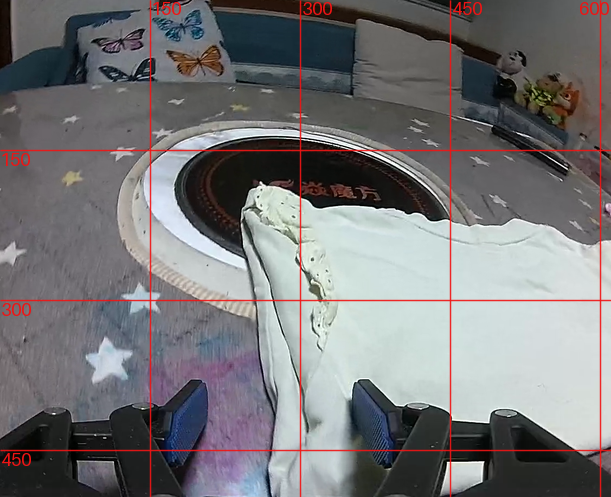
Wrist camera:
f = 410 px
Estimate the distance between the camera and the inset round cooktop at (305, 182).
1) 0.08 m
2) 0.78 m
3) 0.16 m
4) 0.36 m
4

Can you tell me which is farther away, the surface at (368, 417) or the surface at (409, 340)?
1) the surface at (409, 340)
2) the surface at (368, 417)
1

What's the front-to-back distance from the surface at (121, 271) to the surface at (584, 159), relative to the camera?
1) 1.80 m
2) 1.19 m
2

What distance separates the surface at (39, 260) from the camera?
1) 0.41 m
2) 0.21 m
2

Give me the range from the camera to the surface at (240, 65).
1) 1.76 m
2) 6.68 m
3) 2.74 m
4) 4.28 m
1

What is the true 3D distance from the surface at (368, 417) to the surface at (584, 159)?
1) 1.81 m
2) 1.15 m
1

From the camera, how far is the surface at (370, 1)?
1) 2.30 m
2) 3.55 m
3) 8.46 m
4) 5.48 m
1

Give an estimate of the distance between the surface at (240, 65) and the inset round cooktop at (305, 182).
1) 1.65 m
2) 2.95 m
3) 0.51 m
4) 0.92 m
1

